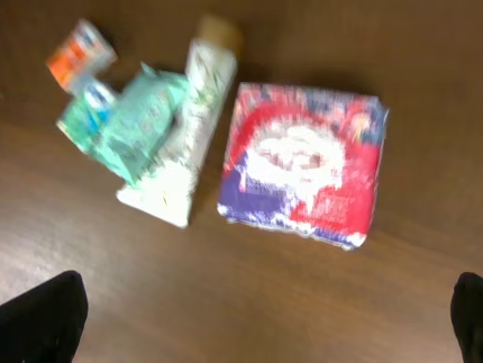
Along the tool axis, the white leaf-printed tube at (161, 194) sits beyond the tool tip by 24.9 cm.
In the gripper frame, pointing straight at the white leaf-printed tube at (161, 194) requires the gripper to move down.
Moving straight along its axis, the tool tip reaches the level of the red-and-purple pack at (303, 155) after 20.6 cm.
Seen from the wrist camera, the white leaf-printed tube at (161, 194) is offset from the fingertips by 10.6 cm left.
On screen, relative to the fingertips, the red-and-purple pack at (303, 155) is higher.
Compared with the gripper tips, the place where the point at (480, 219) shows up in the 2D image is higher.
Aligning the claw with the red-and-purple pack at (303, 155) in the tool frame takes 3.2 cm right and 5.2 cm down.
